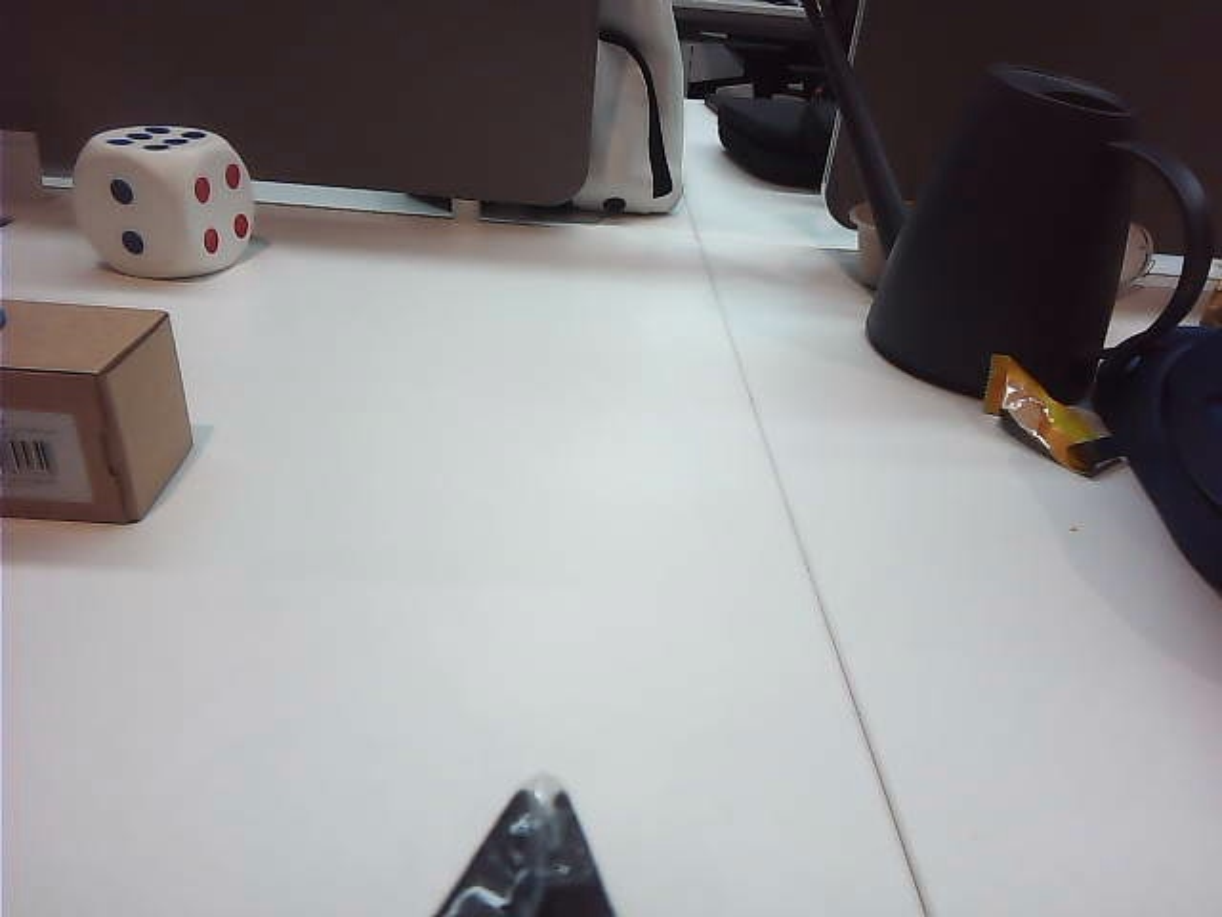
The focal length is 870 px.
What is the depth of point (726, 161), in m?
1.007
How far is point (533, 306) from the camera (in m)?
0.588
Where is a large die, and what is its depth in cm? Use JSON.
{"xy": [165, 197], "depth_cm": 53.8}
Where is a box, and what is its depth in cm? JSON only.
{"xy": [86, 413], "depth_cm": 32.8}
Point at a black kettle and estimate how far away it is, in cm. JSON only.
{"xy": [1024, 230], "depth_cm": 48.4}
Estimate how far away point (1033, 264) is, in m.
0.487
